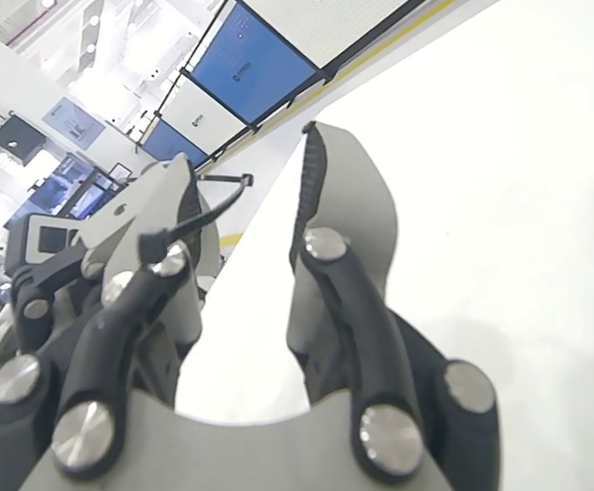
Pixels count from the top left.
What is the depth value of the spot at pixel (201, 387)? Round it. The spot at pixel (201, 387) sits about 46 cm away.
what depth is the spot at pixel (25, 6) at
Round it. About 567 cm from the camera.
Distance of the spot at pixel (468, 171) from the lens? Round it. About 31 cm.
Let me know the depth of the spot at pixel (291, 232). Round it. Around 50 cm.
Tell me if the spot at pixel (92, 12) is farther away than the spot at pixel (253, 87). Yes
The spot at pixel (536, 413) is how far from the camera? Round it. Somewhere near 20 cm.
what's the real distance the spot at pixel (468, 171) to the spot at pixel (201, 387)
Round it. Best guess: 34 cm.
